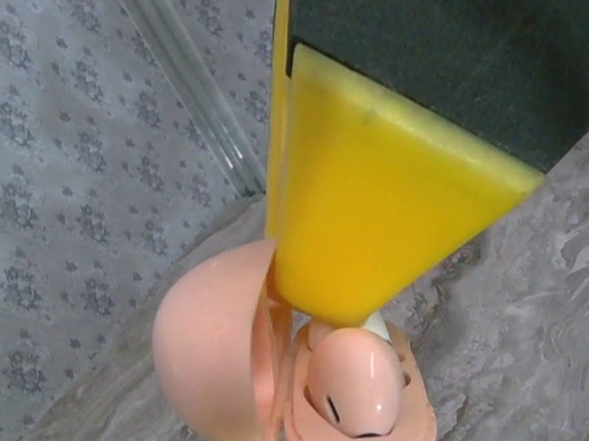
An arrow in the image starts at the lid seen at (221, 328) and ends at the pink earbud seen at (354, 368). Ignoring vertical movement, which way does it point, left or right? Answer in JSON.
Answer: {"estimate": "right"}
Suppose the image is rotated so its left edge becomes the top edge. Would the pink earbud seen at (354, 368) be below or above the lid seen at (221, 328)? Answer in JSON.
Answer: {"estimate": "below"}
